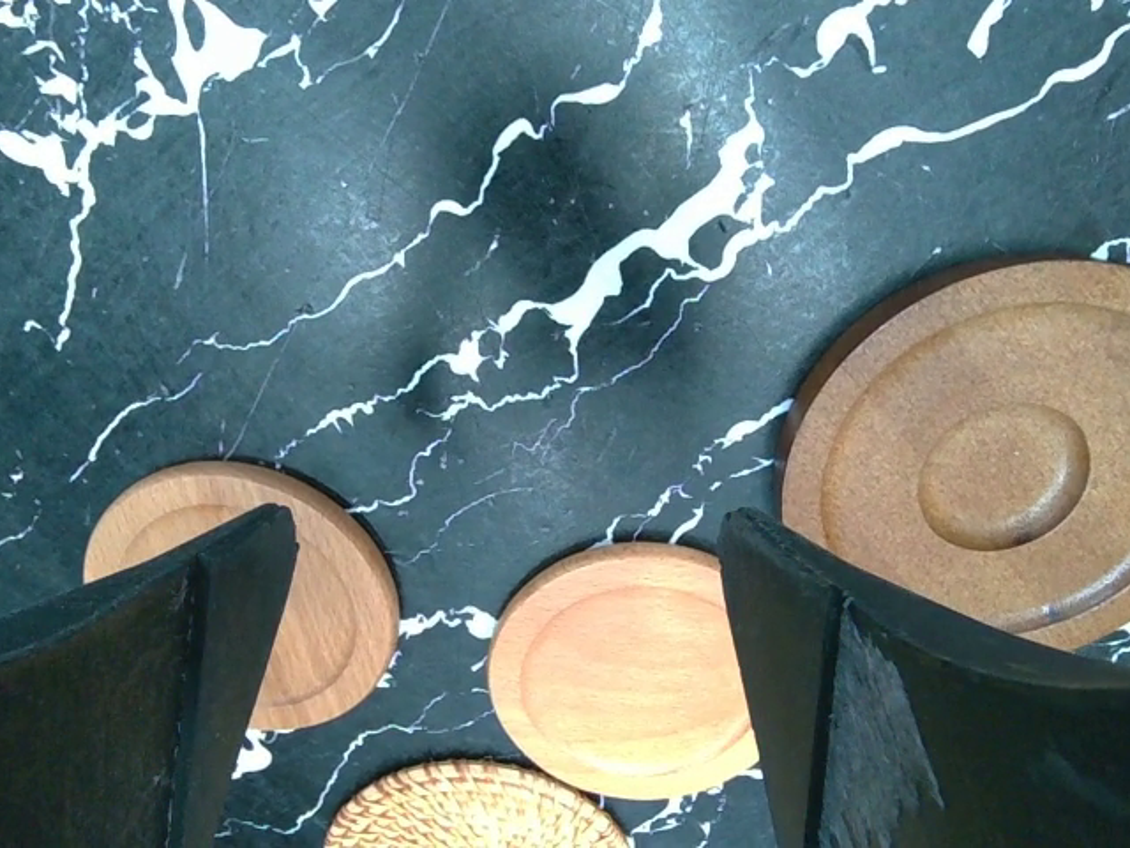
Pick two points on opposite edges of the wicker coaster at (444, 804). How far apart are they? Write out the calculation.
Real span ≈ 8.1 cm
Opposite edges: (346, 804), (594, 804)
Span in the image = 594 − 346 = 248 px
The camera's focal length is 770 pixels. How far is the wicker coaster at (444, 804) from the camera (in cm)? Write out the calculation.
Depth = focal length × real span / span in the image = 770 × 8.1 / 248 = 25.1 cm
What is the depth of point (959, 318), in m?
0.169
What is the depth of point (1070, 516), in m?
0.189
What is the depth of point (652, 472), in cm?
20.0
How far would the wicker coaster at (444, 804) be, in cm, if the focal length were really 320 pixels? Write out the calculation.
Depth = focal length × real span / span in the image = 320 × 8.1 / 248 = 10.5 cm
